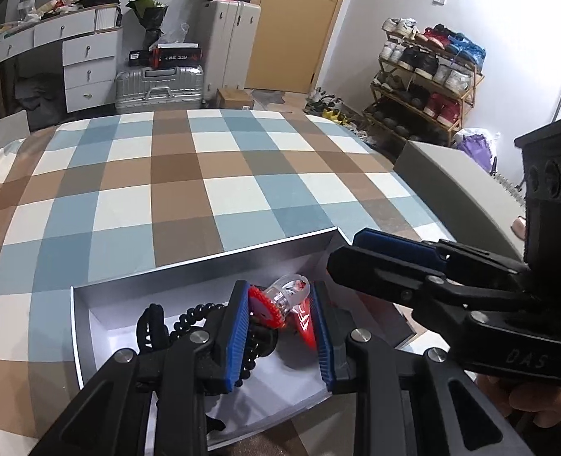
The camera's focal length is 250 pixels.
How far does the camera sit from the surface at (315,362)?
169 millimetres
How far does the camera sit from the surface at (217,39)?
1129 millimetres
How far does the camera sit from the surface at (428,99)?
1172 millimetres
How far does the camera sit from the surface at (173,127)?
363 millimetres
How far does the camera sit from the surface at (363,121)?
1661 millimetres
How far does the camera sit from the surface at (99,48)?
850 millimetres
